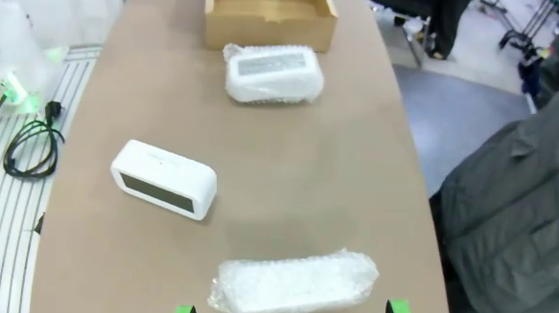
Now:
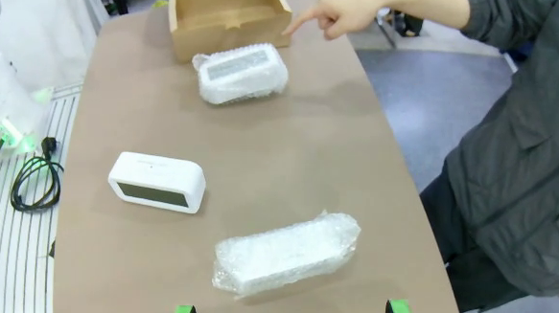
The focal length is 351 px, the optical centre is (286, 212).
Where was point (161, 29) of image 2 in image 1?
[194, 7]
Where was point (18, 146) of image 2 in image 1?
[21, 105]
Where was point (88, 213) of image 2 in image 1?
[83, 198]
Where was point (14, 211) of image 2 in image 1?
[5, 174]
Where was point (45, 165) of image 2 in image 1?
[45, 130]
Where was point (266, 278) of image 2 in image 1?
[270, 311]
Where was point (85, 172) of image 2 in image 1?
[87, 151]
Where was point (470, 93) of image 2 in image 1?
[487, 127]
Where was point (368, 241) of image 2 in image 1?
[379, 282]
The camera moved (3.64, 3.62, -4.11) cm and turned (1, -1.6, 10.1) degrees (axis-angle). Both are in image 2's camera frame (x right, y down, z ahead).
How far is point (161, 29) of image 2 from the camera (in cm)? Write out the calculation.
In image 1: (194, 7)
Lens distortion: too large to triangulate
Depth ~ 72.5 cm
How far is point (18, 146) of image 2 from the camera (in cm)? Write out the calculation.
In image 1: (21, 105)
Lens distortion: too large to triangulate
Depth ~ 70.4 cm
